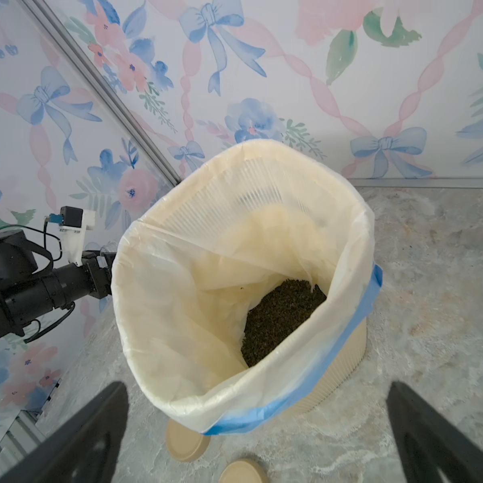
The remaining forward travel before the fingers are even with the moldy tea leaves at pixel x=281, y=318 is 31.5 cm.
Relative to the jaws, the side-to-side position of the moldy tea leaves at pixel x=281, y=318 is 3.2 cm right.
